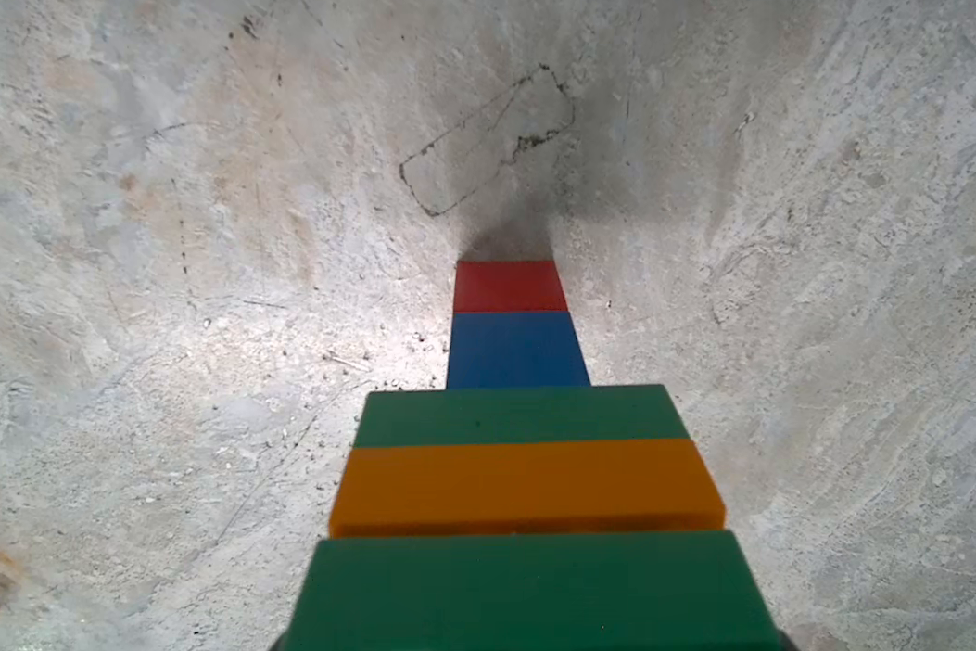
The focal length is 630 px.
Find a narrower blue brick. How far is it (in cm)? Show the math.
Location: (515, 351)
Edge pixels: (450, 351), (580, 348)
Apparent size = √((580 - 450)² + (351 - 348)²) = 130 px
True size ≈ 3.2 cm
Distance = focal length × true size / apparent size = 630 × 3.2 / 130 = 15.5 cm
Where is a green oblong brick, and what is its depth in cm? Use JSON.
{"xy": [535, 600], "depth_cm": 8.2}
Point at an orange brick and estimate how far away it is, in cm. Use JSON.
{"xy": [526, 491], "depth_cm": 10.2}
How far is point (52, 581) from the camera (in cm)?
23.7
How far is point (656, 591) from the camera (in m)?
0.084
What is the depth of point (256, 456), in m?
0.224
